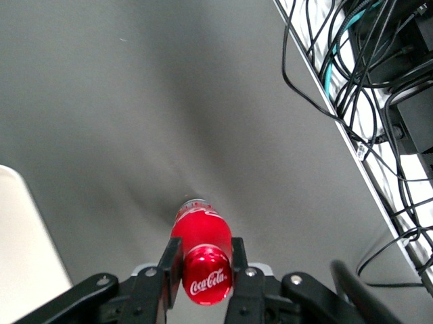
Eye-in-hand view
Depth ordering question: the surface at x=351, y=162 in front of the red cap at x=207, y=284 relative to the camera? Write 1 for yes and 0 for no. 0
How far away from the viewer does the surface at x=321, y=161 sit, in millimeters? 369 millimeters
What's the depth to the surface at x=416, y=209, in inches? 15.1 inches
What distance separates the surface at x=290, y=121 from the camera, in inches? 14.3 inches
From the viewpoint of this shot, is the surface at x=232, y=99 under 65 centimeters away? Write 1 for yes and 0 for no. 1
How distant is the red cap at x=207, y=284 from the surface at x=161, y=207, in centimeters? 20.0 centimeters
